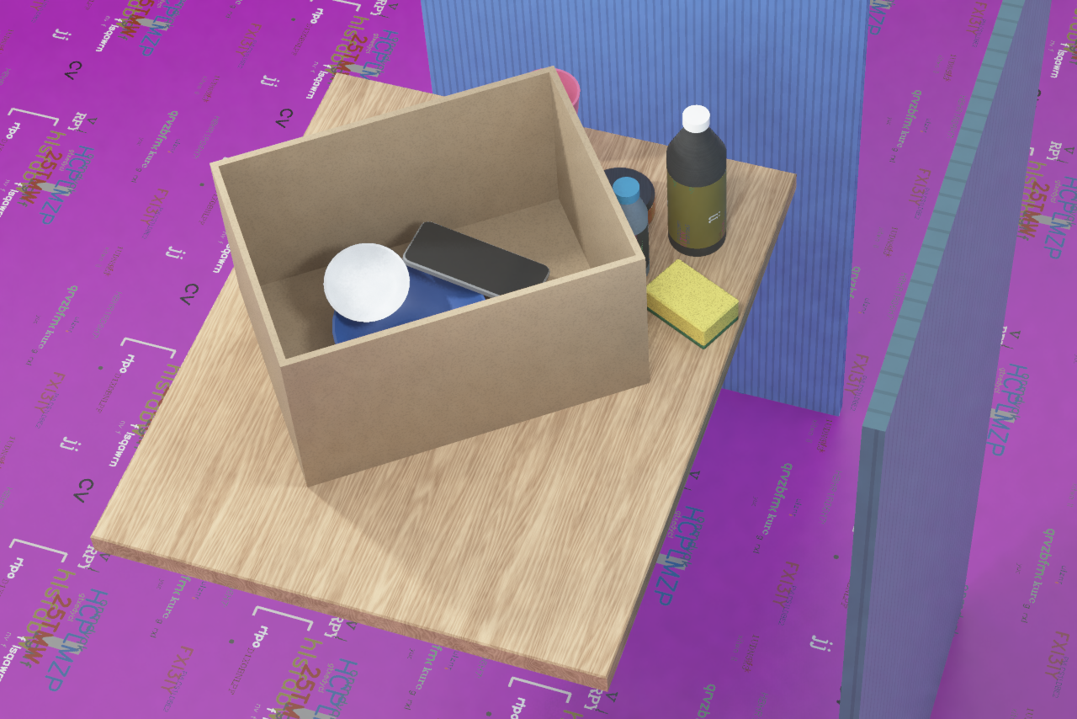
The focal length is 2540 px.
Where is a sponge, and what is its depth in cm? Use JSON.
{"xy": [692, 304], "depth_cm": 287.4}
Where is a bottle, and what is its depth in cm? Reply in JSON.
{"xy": [697, 186], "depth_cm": 286.1}
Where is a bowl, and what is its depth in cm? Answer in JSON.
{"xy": [366, 282], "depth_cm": 289.2}
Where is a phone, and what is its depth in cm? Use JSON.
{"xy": [471, 262], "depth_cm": 289.9}
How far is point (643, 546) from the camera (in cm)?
272.3
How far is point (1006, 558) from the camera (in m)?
3.708
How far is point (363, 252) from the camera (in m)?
2.897
